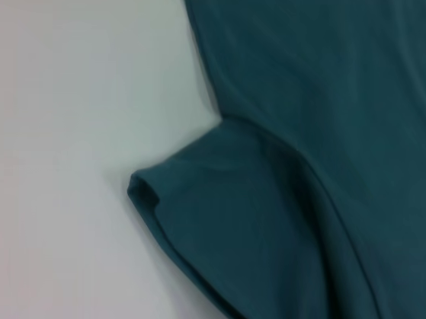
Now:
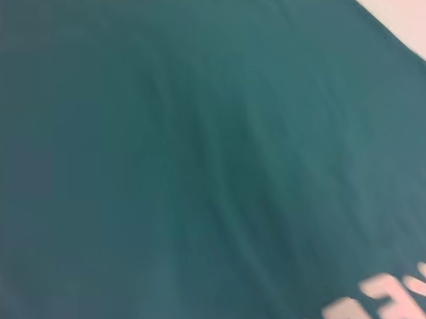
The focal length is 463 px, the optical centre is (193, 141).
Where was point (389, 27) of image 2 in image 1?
out of view
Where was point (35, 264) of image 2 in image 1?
[233, 29]
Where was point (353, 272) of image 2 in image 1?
out of view
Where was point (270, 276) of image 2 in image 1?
out of view
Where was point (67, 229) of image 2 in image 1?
[260, 15]
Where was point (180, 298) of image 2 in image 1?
[359, 102]
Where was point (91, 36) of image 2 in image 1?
out of view
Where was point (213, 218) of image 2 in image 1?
[388, 58]
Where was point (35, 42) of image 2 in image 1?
out of view
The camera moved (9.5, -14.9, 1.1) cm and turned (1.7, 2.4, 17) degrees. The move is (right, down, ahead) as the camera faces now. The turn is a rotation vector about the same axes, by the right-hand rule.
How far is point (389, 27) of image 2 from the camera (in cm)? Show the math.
In image 1: out of view, so can't triangulate
Estimated depth ≈ 58.9 cm
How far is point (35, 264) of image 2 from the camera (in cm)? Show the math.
In image 1: (233, 29)
Lens distortion: small
With the camera's turn undone = (233, 29) rotated by (-1.7, -2.4, -17) degrees = (181, 39)
Parallax in y = 39 - 264 = -225 px
Pixels from centre = 39 - 141 = -102 px
Depth = (focal length · move down - pixels from centre · move ahead) / parallax = (463 · (-14.9) - (-102) · 1.1) / (-225) = (-6898.7 - (-112.2)) / (-225) = -6786.5 / (-225) = 30.2 cm
